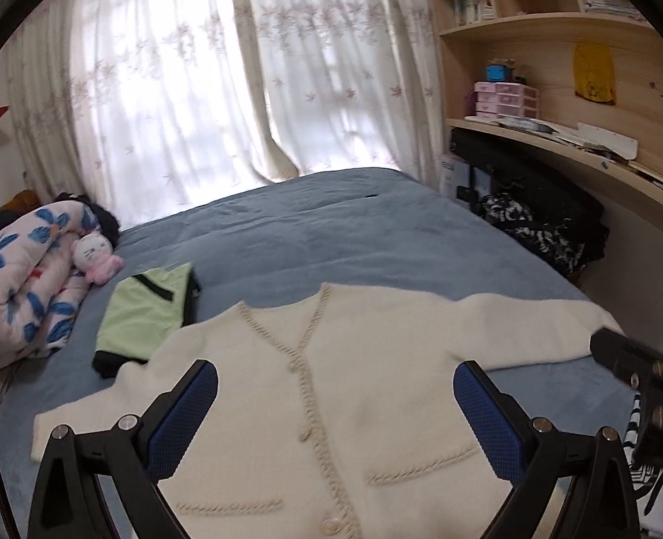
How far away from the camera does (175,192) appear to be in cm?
125.3

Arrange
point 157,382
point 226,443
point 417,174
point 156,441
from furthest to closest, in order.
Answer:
point 417,174 → point 157,382 → point 226,443 → point 156,441

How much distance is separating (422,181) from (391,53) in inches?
28.05

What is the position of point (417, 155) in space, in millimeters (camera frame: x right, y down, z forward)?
(446, -594, 1349)

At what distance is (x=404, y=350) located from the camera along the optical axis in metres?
0.450

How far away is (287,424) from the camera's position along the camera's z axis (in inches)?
14.52

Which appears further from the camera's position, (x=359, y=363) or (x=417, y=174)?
(x=417, y=174)

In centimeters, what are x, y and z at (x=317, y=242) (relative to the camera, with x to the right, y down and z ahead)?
(-3.9, -7.9, 82.3)

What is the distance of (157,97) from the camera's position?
3.267 ft

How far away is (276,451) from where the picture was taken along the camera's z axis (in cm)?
33.2

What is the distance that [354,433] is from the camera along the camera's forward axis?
1.149ft

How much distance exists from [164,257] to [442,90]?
1.431m

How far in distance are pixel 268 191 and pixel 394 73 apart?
0.856 m

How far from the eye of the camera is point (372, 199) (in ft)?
3.333

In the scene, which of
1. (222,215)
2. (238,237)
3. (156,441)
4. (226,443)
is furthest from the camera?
(222,215)

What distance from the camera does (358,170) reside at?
1327 millimetres

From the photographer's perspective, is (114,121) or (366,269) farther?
(114,121)

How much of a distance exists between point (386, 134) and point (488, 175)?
0.540 m

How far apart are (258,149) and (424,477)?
1372mm

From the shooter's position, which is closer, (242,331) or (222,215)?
(242,331)

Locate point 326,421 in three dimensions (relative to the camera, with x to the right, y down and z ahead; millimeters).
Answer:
(-7, 218, 370)

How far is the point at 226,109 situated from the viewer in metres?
1.135

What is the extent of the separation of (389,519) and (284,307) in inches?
18.10
